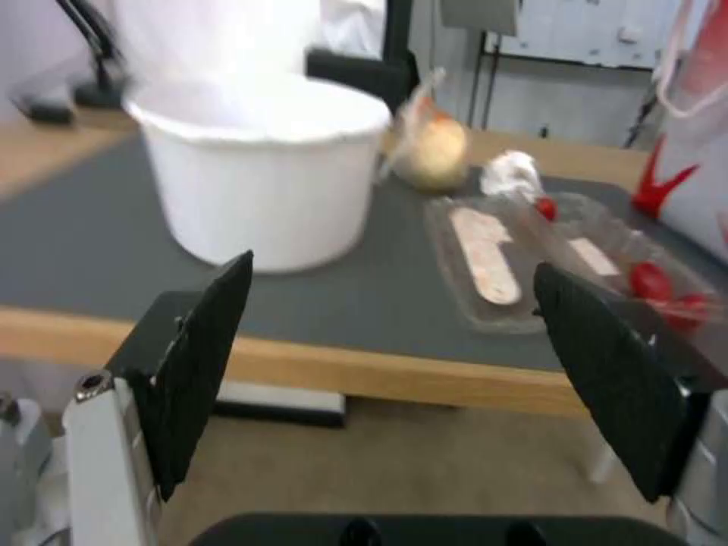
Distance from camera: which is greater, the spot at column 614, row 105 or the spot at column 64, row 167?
the spot at column 614, row 105
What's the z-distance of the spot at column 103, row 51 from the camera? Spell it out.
six hundred fifty-one millimetres
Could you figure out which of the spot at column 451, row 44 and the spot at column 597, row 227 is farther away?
the spot at column 451, row 44
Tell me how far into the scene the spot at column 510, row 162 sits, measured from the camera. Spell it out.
five hundred twenty-nine millimetres
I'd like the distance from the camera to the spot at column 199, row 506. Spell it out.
one thousand eleven millimetres
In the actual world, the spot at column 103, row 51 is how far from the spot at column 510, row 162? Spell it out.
seven hundred seven millimetres
